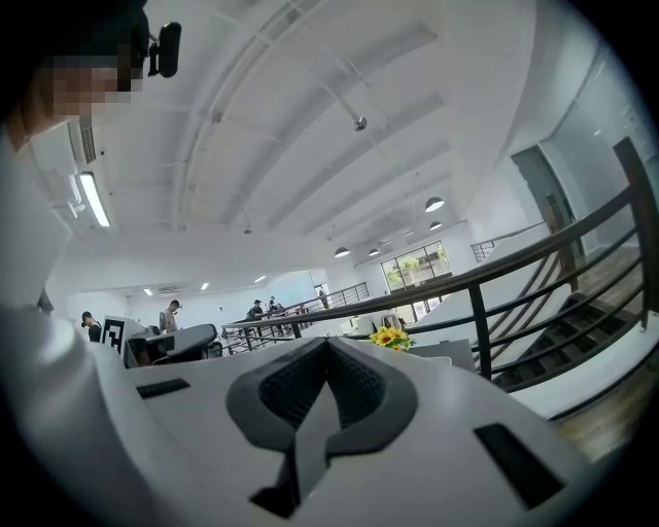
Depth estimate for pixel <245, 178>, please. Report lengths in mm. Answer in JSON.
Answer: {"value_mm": 2829}
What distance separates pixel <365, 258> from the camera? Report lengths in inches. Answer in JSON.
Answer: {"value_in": 291.4}
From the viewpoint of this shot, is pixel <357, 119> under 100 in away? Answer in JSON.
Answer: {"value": true}
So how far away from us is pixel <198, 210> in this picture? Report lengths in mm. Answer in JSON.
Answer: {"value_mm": 2958}
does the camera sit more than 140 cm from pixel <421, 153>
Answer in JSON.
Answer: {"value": true}
